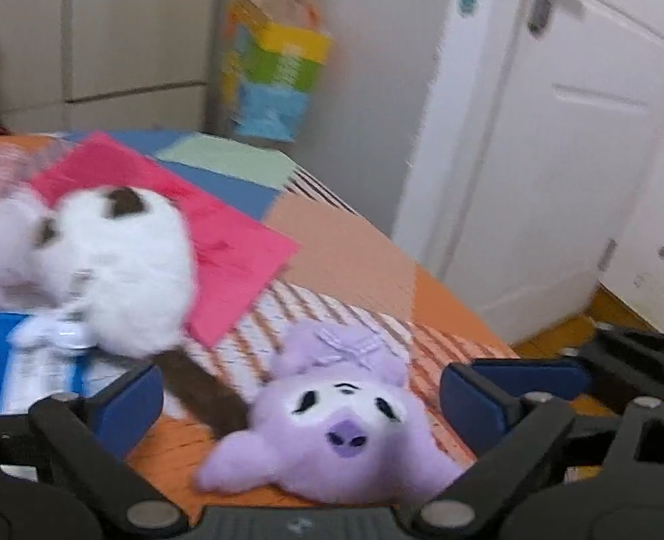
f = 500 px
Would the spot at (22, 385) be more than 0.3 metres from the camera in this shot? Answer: No
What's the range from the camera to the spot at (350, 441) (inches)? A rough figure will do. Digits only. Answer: 8
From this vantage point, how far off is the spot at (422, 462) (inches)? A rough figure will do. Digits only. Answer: 8
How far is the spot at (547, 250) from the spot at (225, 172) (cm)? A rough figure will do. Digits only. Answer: 92
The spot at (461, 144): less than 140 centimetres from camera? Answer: Yes
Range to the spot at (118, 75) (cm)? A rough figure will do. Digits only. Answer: 98
